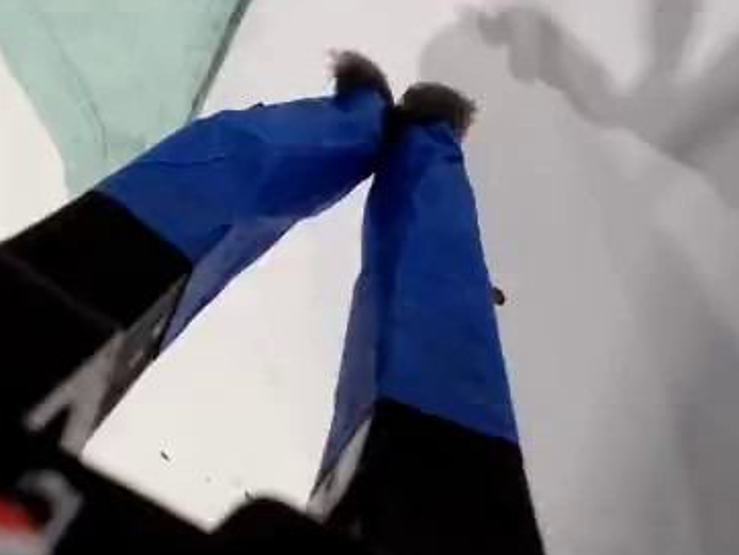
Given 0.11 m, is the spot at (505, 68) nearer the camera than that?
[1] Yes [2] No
2
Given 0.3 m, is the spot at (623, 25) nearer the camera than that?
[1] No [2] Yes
2
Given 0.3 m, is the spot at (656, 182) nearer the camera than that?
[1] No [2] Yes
2
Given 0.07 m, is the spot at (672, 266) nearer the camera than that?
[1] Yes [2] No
2
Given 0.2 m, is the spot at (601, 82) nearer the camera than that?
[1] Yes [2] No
1
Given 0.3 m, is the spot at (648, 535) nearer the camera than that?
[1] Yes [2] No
1
